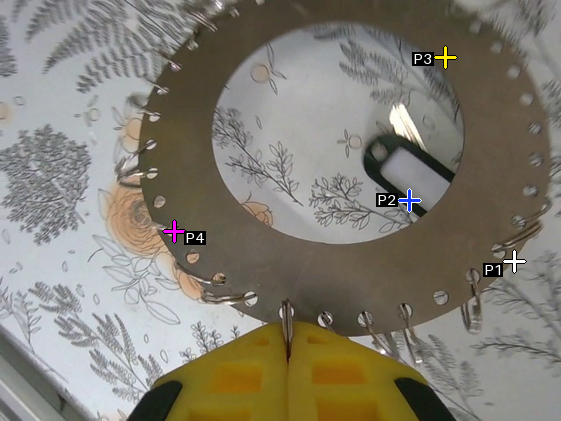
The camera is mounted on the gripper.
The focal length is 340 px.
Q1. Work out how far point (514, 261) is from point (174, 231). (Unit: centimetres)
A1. About 14.4 cm.

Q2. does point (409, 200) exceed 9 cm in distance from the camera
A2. Yes.

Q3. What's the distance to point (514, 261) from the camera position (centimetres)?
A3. About 14.0 cm.

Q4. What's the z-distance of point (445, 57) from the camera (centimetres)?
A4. About 13.5 cm.

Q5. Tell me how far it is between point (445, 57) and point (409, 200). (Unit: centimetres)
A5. About 5.9 cm.

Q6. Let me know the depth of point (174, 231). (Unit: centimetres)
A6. About 14.9 cm.

